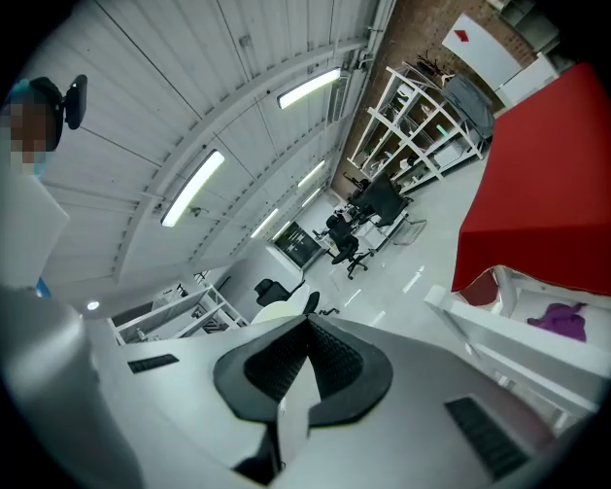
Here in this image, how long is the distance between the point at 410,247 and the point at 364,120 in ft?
9.504

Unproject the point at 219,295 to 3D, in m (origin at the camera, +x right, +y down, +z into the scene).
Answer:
(-1.462, 0.841, 2.210)

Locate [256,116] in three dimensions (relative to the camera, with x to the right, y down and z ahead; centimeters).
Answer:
(-62.9, -160.9, 146.8)

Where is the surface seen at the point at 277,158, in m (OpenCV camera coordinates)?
(-0.552, -1.637, 2.570)

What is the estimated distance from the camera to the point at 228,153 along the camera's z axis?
1.644 meters

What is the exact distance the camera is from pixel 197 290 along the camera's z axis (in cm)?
242.0

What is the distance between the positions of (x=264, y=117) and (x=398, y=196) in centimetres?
196.5

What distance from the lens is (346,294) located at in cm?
187.5

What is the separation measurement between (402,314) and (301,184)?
3.740m

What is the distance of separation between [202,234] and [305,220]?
2540mm

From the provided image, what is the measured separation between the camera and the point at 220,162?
1286 millimetres

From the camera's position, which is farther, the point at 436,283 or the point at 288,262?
the point at 288,262

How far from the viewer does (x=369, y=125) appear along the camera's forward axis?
2106 mm

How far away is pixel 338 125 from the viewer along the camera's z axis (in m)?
2.840

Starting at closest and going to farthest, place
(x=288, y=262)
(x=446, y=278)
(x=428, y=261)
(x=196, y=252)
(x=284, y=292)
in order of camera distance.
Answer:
(x=446, y=278) → (x=428, y=261) → (x=284, y=292) → (x=196, y=252) → (x=288, y=262)

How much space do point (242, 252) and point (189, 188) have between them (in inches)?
115.22

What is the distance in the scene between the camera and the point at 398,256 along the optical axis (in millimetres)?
1486

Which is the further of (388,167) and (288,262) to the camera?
(288,262)

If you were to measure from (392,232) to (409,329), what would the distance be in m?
1.614

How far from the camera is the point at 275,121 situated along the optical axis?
5.737 ft

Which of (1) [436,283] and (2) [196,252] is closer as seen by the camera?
(1) [436,283]

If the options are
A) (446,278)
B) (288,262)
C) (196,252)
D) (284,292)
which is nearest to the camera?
(446,278)

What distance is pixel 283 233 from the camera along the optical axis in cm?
403.4
